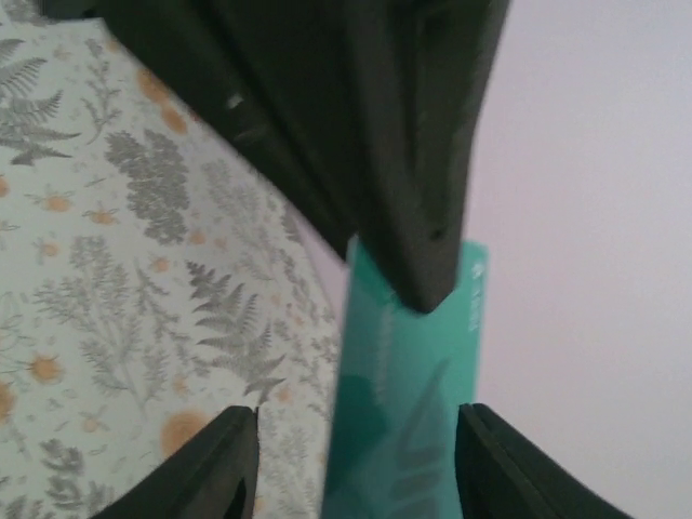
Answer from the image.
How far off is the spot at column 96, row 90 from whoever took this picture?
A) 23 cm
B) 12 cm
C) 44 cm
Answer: C)
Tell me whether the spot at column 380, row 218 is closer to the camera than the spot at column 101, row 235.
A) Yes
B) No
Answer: A)
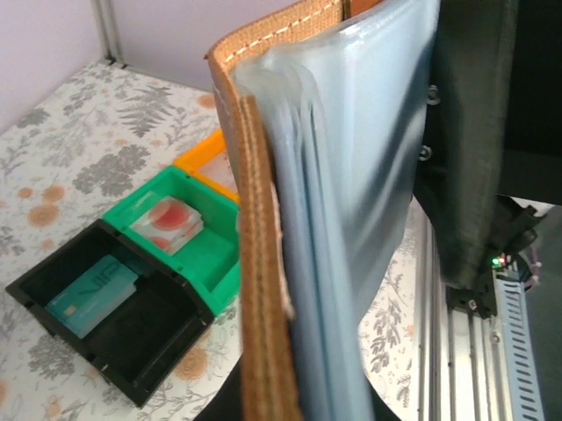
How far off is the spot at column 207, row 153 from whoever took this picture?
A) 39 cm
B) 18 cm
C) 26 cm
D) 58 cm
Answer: D)
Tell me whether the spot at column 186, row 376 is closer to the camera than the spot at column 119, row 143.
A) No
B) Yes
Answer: B)
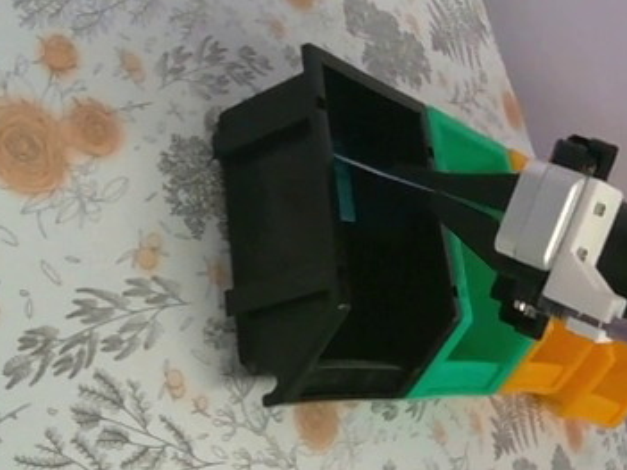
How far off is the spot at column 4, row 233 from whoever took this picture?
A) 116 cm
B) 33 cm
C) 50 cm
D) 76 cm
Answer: B)
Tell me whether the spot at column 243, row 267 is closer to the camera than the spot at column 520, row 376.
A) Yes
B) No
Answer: A)
